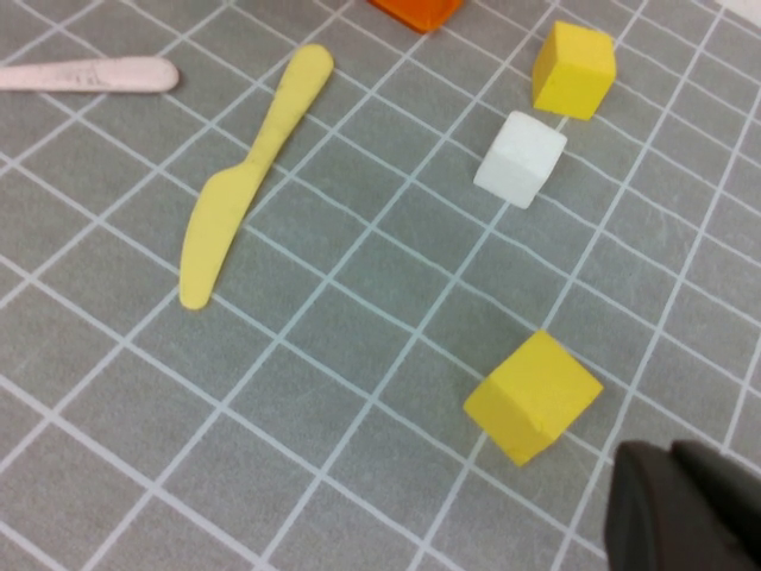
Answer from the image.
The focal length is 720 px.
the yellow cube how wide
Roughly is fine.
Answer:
5 centimetres
